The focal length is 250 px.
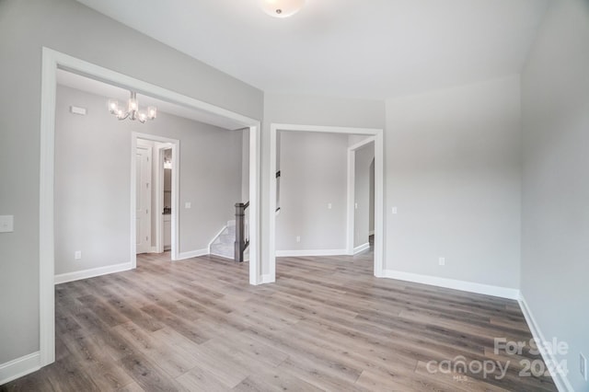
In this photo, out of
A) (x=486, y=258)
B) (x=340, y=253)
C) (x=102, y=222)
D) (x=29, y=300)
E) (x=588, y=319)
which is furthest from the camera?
(x=340, y=253)

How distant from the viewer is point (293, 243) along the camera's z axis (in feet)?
18.7

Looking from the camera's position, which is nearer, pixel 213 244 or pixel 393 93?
pixel 393 93

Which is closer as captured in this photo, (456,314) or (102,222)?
(456,314)

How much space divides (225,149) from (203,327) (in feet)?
14.7

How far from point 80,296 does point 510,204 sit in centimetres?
572

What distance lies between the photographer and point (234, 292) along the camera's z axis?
3506mm

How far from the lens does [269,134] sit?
3.86m

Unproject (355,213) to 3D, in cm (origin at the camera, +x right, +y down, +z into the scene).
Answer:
(145, 42, 593)

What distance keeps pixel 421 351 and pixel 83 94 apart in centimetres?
566

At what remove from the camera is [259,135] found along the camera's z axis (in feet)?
12.6

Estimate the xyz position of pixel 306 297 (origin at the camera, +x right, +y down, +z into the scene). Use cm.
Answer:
(15, 135, 333)

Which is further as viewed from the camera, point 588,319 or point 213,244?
point 213,244

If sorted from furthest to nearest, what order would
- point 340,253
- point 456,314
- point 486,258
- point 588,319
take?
1. point 340,253
2. point 486,258
3. point 456,314
4. point 588,319

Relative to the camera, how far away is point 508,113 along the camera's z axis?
128 inches

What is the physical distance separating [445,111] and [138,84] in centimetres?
395

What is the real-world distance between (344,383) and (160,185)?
5.54 metres

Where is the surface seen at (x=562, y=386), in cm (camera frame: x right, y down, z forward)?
(178, 127, 167)

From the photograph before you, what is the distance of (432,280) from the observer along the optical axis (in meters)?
3.79

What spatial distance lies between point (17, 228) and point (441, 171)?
463 cm

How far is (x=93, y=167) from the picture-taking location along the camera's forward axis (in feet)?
13.5

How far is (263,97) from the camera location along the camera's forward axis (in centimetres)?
387

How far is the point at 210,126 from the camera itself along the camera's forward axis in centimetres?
585
